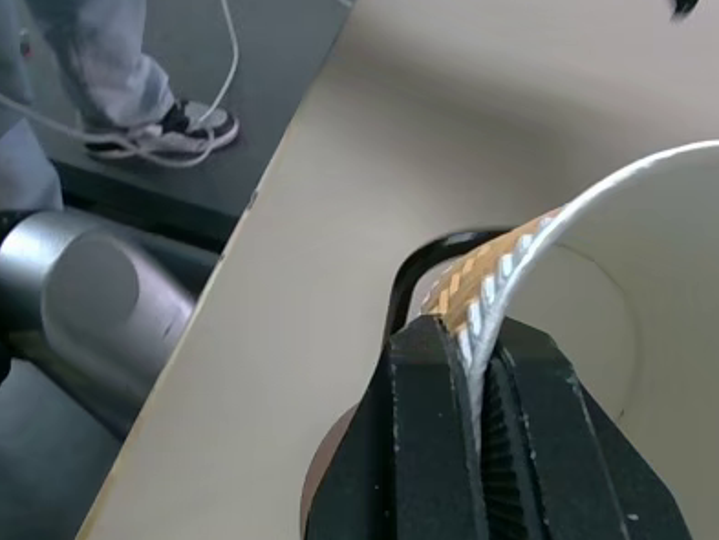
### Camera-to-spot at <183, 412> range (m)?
Maybe 0.281 m.

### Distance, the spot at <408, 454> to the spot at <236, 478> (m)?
Roughly 0.221 m in a straight line.

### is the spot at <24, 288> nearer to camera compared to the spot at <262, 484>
No

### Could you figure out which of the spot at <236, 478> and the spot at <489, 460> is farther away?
The spot at <236, 478> lies farther out.

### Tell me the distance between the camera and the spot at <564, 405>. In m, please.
Estimated at 0.069 m.

